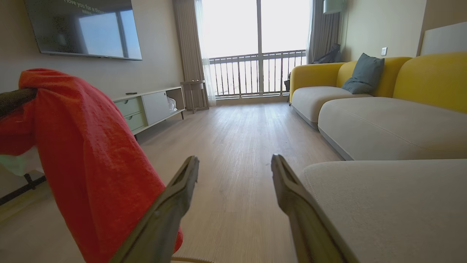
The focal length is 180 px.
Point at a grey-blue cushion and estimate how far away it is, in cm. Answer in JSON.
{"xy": [363, 73], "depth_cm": 167.3}
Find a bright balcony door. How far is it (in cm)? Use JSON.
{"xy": [255, 48], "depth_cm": 375.1}
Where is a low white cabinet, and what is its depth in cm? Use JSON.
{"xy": [153, 107], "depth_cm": 201.0}
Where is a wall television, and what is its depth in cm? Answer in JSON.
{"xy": [84, 29], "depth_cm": 155.6}
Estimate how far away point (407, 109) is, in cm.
92.7
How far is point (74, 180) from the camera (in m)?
0.211
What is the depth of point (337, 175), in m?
0.440
